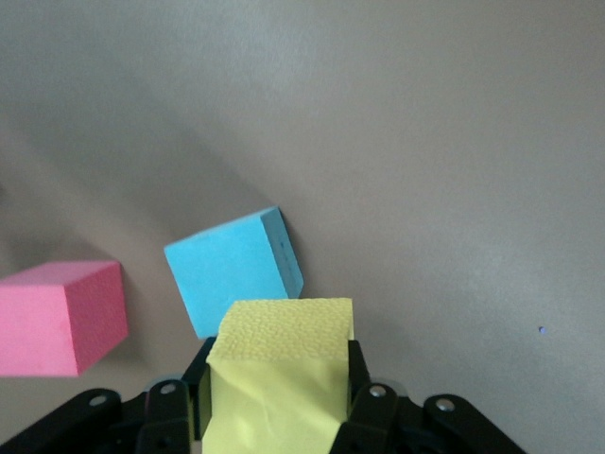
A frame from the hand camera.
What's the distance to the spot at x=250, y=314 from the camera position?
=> about 6.5 inches
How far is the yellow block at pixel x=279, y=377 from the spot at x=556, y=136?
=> about 9.0 inches
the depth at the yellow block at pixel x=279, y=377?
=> about 5.3 inches
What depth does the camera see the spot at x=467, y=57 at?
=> about 9.1 inches
